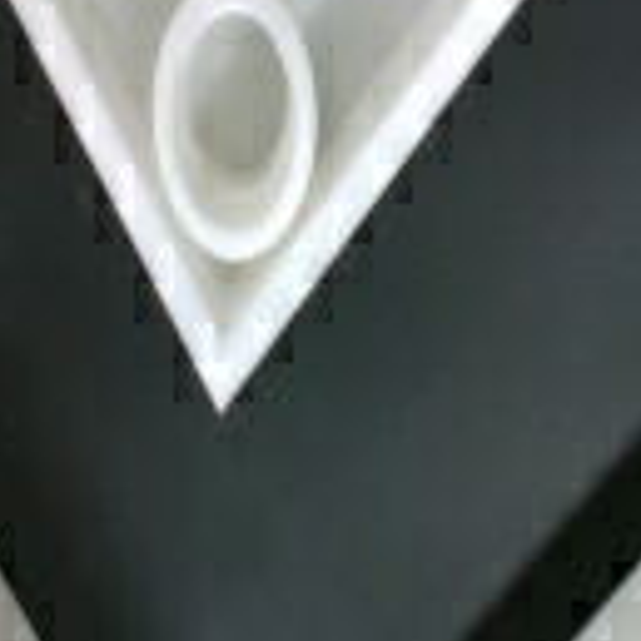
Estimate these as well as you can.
Looking through the camera, the spot at (549, 141) is about 185 mm away.
The straight-line distance between the spot at (22, 211) and the spot at (37, 191) is 4 mm.
In this image, the depth of the spot at (554, 37) is roughly 181 mm.
The spot at (330, 424) is at a depth of 194 mm.
